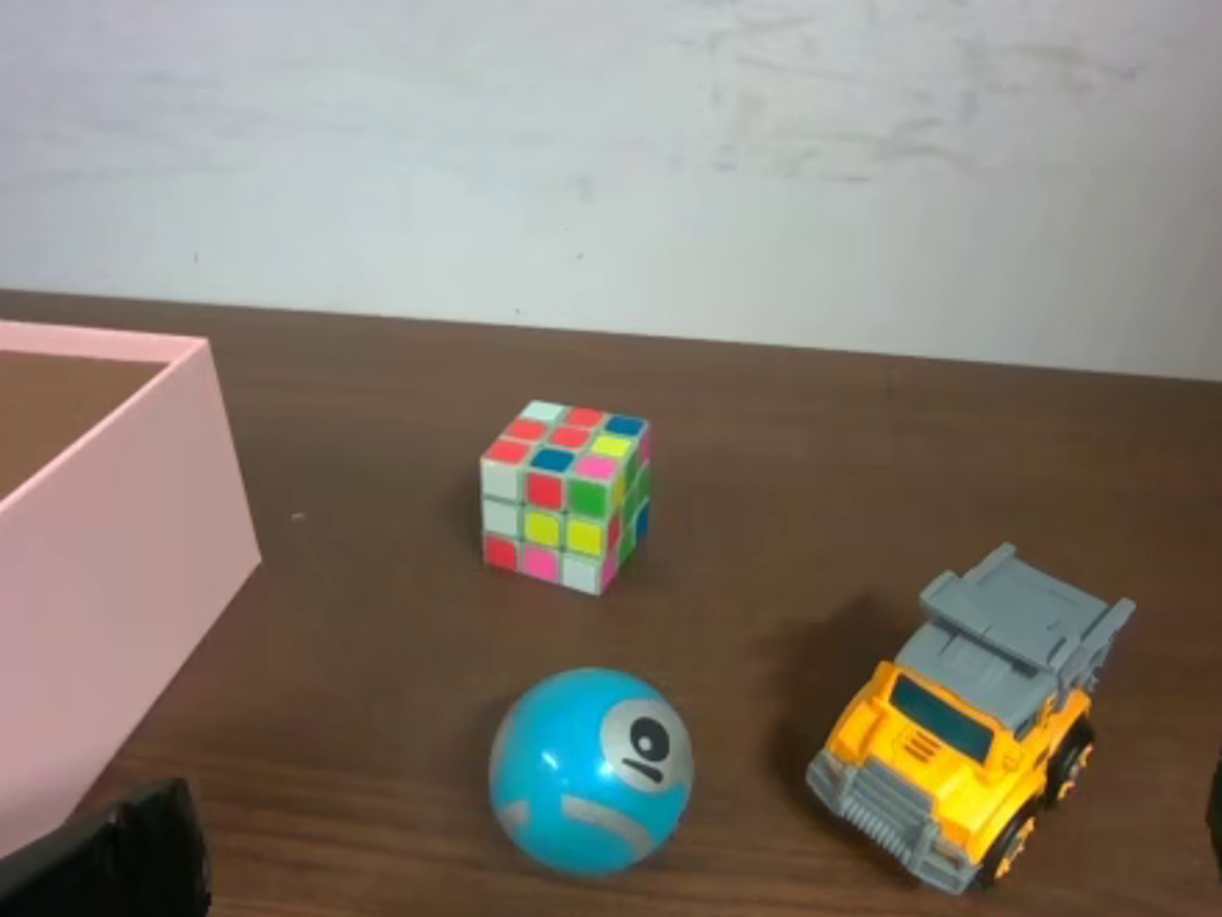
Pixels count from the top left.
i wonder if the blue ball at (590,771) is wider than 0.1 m no
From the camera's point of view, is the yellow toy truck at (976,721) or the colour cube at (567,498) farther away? the colour cube
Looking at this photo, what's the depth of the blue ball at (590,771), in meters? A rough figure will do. 0.24 m
